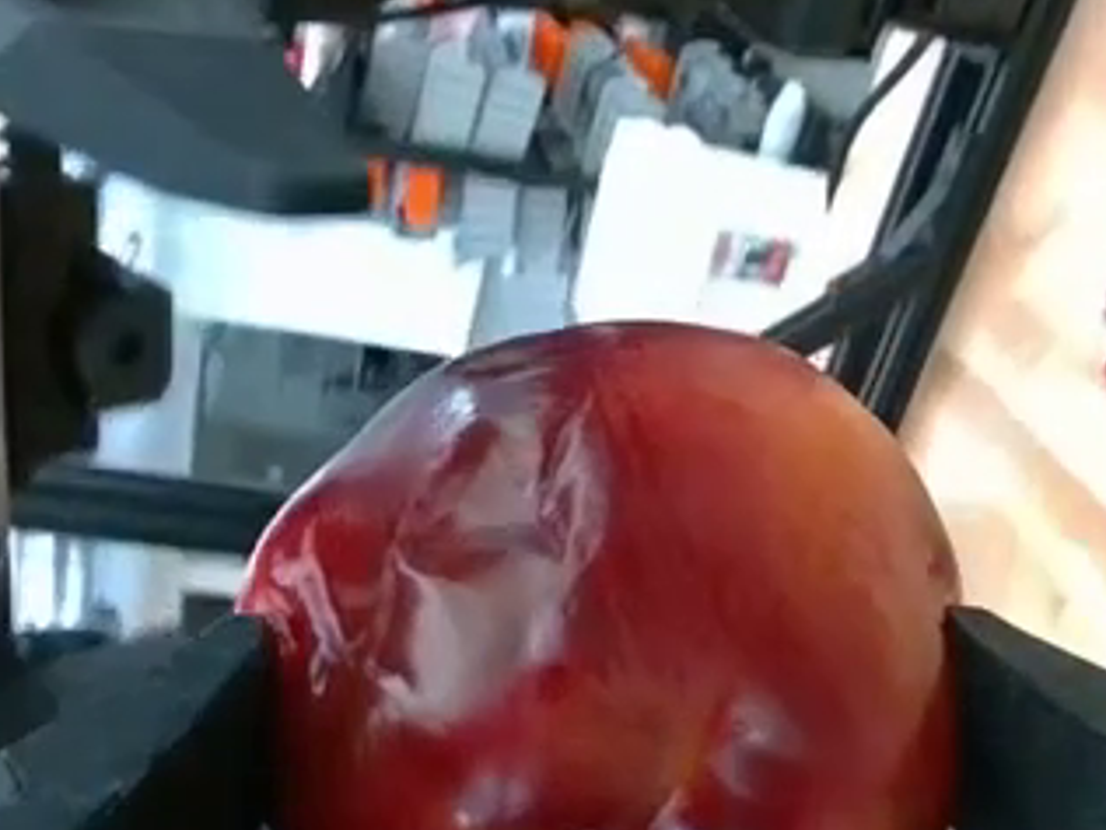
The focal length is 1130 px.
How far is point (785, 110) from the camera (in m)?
2.594
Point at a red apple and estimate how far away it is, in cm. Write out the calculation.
Position in the image: (600, 583)
Endpoints: (277, 760), (941, 658)
Apparent size = √((941 - 277)² + (760 - 658)²) = 672 px
Physical size ≈ 5.6 cm
Distance from the camera = focal length × physical size / apparent size = 1130 × 5.6 / 672 = 9.4 cm
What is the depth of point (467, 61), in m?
2.540
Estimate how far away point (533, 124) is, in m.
2.562
